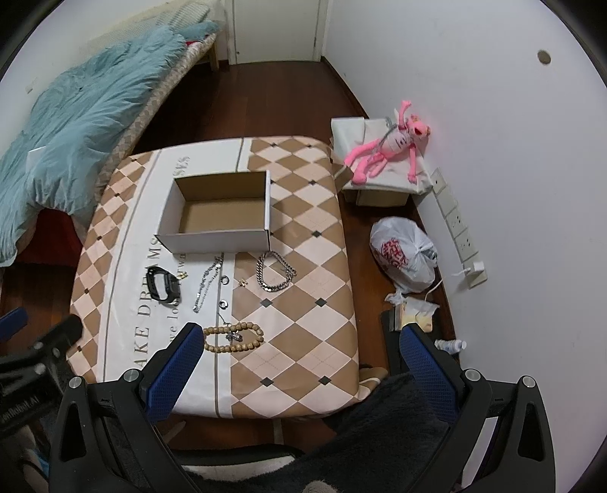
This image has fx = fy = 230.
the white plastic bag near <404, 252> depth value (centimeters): 70.1
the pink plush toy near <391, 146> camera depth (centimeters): 80.5
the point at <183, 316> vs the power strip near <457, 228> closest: point at <183, 316>
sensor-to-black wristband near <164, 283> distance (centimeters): 34.9
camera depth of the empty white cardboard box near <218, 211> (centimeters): 41.2
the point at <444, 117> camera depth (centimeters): 60.2
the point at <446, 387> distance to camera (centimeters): 6.2
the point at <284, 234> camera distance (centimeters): 40.2
